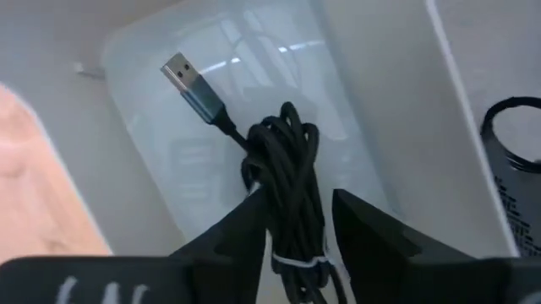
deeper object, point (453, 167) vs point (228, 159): point (228, 159)
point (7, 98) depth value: 15 cm
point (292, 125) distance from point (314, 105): 3 cm
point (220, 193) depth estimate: 16 cm
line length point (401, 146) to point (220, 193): 10 cm
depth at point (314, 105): 15 cm
